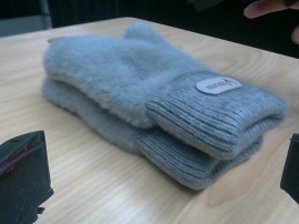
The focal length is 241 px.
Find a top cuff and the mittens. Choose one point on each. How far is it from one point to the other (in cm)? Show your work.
Top cuff: at (217, 84), depth: about 15.5 cm
Mittens: at (130, 83), depth: about 17.8 cm
Difference in the image plane: about 5.8 cm
Depth difference = 17.8 - 15.5 = 2.3 cm
Distance = sqrt(difference in the image plane^2 + depth difference^2) = sqrt(5.8^2 + 2.3^2) = 6.2 cm
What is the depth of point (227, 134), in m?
0.13
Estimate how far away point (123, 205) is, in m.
0.15
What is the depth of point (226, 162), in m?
0.17
